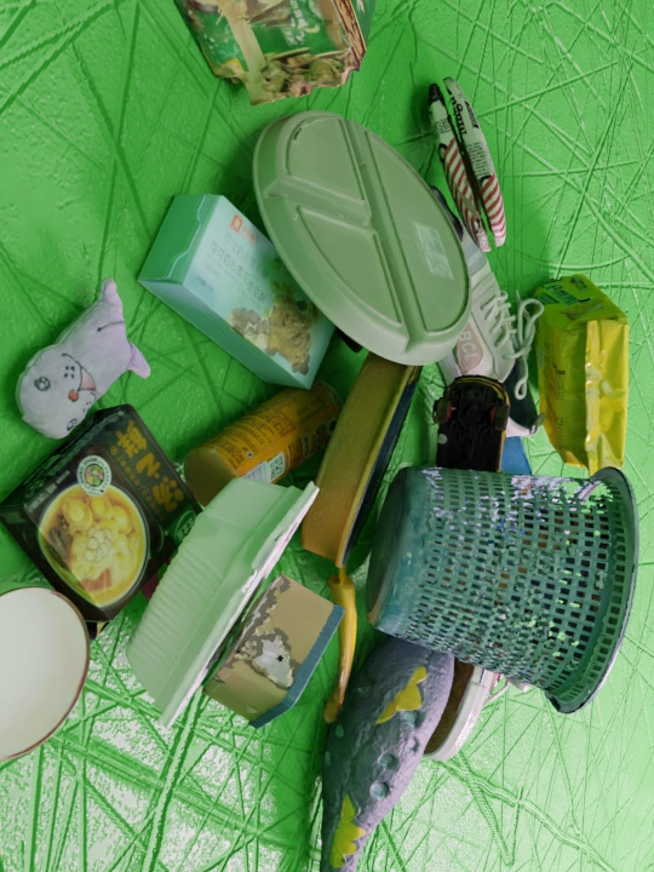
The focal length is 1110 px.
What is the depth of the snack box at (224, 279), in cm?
84.8
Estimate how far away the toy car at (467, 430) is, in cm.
108.9
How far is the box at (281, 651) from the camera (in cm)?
86.6
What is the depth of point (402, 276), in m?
0.952
